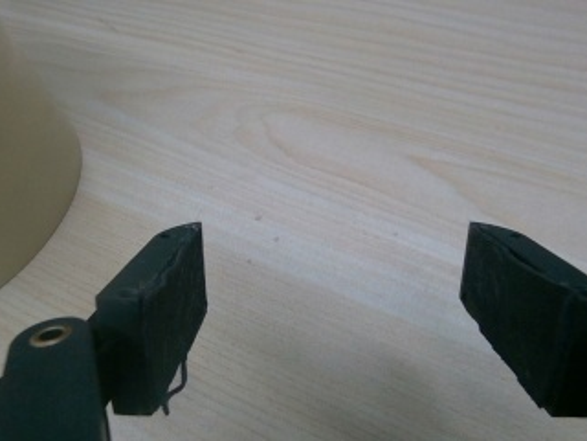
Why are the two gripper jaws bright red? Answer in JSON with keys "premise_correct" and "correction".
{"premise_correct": false, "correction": "The gripper jaws are not bright red; they are dark, close to black."}
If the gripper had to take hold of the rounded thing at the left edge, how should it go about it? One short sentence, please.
Move left until the whole object is in view, then close the jaws gently around its sides.
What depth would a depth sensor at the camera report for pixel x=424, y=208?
approximately 0.156 meters
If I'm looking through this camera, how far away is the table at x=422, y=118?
approximately 0.182 meters
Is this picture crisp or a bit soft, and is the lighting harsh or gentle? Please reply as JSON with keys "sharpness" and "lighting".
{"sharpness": "a bit soft", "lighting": "gentle"}
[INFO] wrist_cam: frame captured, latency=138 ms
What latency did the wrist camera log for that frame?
138 ms
